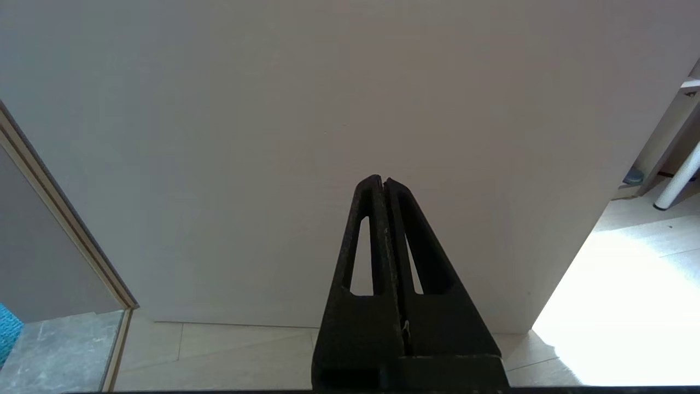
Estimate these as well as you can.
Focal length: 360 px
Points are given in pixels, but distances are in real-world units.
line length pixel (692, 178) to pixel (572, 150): 1214 mm
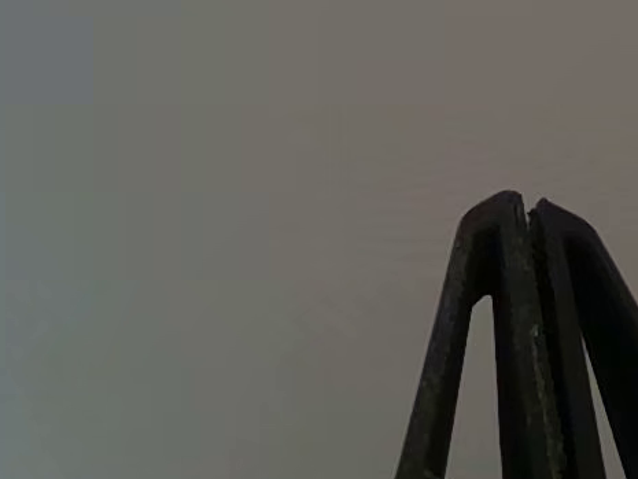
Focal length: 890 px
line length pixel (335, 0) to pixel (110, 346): 338 mm
